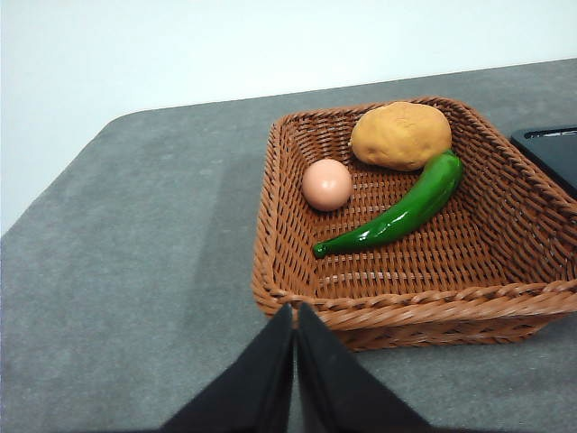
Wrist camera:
**With the camera held level facing south, which way from centre lies the rough orange-yellow fruit near (401, 135), west or east?**
West.

**Which side, left or right, should the arm veer to deliberately nudge the shiny green pepper near (397, 216)?**
Right.

**Would the shiny green pepper near (397, 216) survive a crop that discards the left half of the image?**
Yes.

**Which is nearer to bumping into the top border of the picture: the rough orange-yellow fruit near (401, 135) or the shiny green pepper near (397, 216)?**
The rough orange-yellow fruit.

